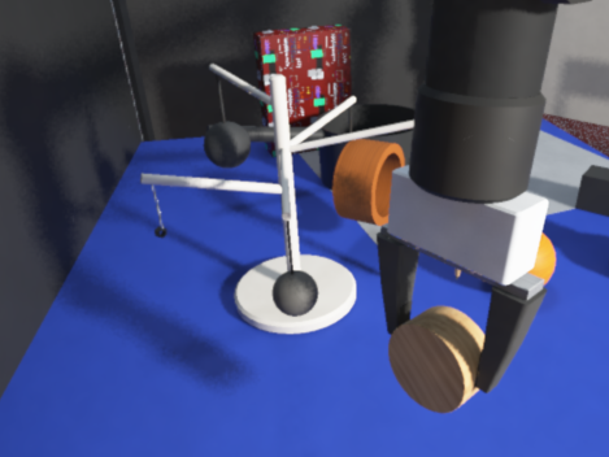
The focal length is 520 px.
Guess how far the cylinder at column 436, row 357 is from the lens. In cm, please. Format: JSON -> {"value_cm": 28.4}
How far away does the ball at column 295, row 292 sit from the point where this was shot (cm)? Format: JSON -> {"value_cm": 33.5}
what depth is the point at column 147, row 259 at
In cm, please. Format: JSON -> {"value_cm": 65.8}
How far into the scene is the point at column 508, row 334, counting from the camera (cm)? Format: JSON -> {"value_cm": 24.9}
